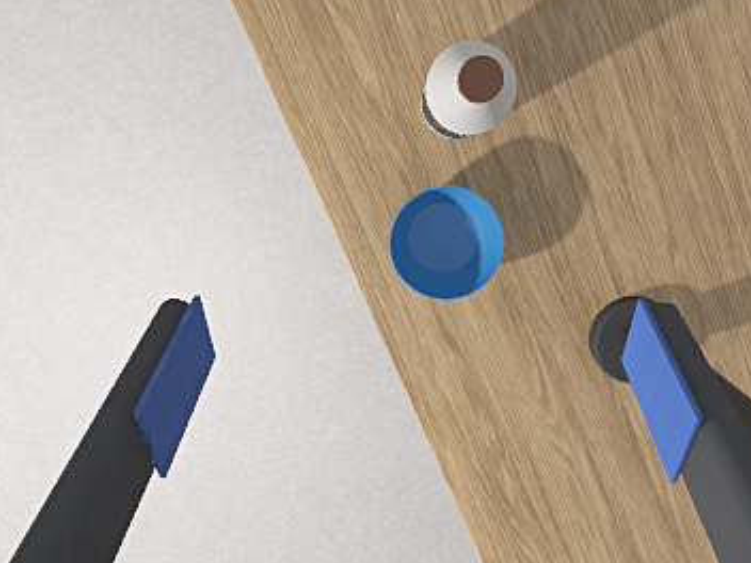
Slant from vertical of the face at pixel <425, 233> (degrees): 90 deg
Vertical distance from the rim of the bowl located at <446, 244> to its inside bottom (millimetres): 42 mm
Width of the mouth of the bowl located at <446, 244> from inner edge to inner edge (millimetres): 104 mm
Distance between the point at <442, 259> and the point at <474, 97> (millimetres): 223 mm
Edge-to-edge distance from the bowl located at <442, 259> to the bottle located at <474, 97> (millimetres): 43 mm
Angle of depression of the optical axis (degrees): 78 deg
